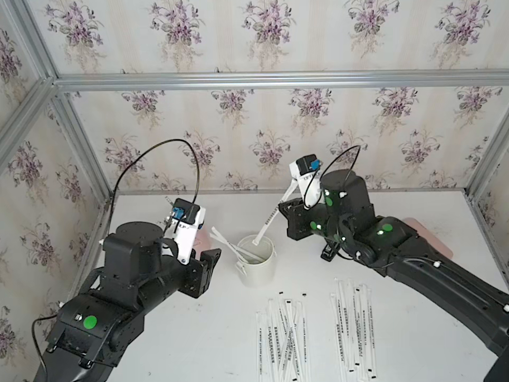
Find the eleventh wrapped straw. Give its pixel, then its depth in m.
(304, 313), 0.957 m
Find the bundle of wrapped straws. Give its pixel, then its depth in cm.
(247, 256), 97.0 cm
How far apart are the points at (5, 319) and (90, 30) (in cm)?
66.9
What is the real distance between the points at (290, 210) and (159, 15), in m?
0.571
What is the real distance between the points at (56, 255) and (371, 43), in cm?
96.3
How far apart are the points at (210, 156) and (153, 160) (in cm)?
17.2
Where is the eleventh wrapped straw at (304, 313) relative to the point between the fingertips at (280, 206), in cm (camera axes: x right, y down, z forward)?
6.1, 25.6, 16.9
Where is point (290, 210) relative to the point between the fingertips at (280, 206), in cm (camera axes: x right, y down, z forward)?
1.8, 1.5, -10.7
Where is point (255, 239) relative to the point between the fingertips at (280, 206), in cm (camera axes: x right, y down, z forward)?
-5.8, 7.2, 10.5
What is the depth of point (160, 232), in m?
0.493
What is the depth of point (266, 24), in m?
0.896
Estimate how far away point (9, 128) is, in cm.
80.7
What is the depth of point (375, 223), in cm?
60.6
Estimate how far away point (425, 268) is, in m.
0.527
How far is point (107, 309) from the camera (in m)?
0.448
